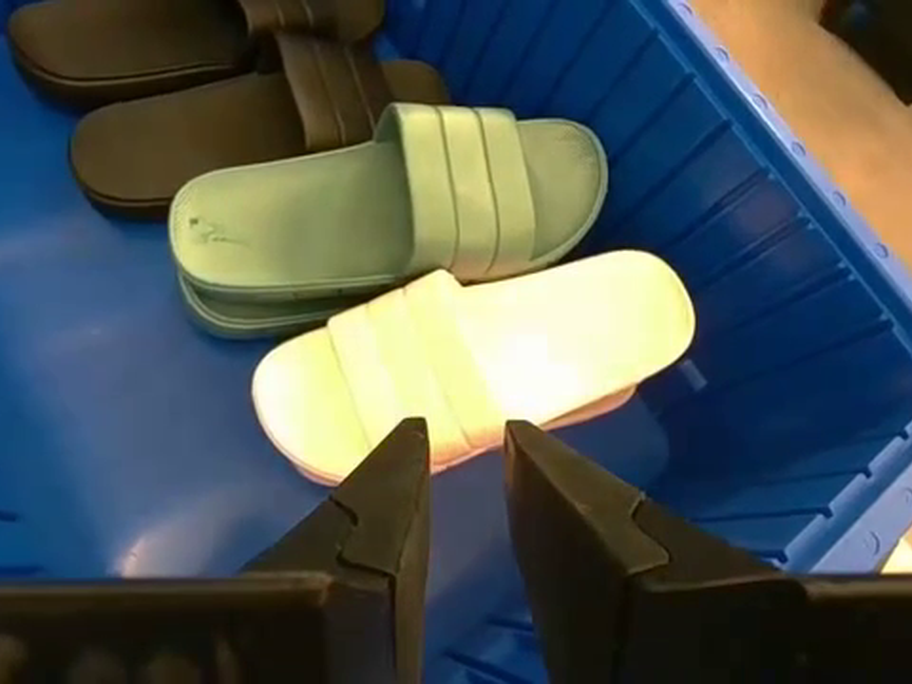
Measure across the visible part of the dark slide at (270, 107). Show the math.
True size ≈ 24.0 cm
Edges: (79, 180), (395, 60)
Apparent size = sqrt((395 - 79)^2 + (180 - 60)^2) = 338 px
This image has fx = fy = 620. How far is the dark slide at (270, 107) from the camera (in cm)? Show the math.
Distance = focal length * true size / apparent size = 620 * 24.0 / 338 = 44.0 cm
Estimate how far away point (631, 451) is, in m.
0.447
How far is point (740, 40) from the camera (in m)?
2.306
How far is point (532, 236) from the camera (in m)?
0.350
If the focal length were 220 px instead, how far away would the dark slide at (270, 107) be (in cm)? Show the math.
Distance = focal length * true size / apparent size = 220 * 24.0 / 338 = 15.6 cm
